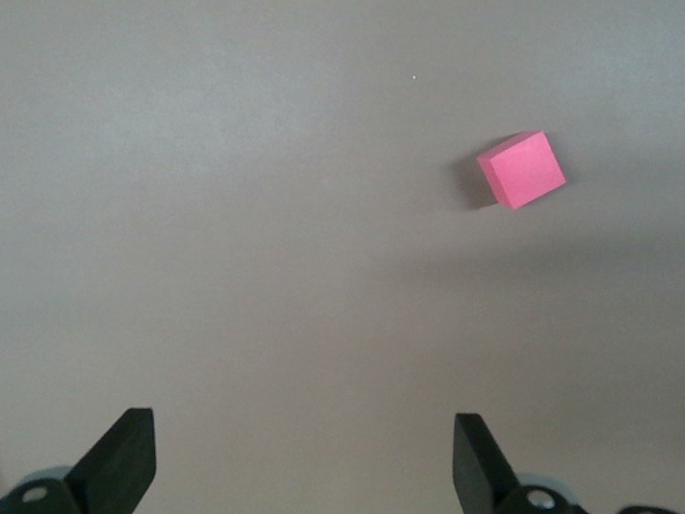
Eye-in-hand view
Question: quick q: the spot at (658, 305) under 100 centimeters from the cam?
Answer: yes

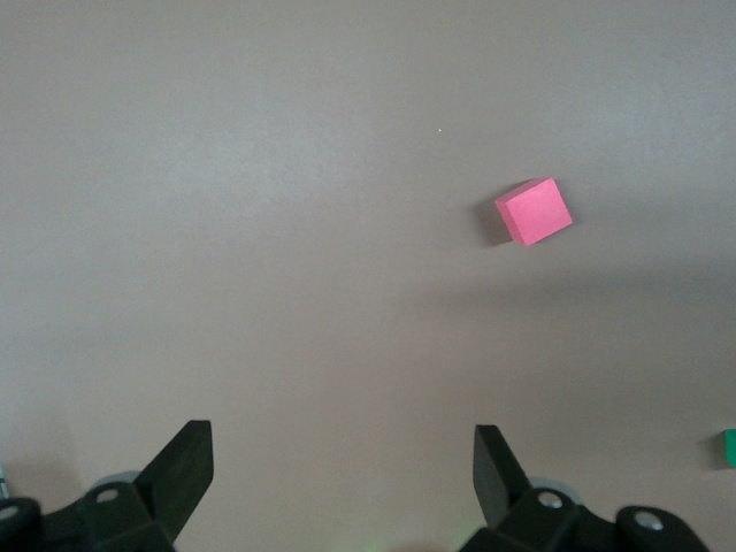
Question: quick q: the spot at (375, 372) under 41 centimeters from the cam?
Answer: no

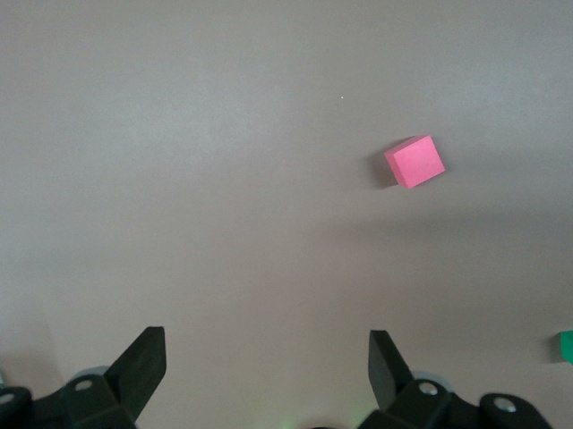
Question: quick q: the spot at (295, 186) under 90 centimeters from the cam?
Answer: yes

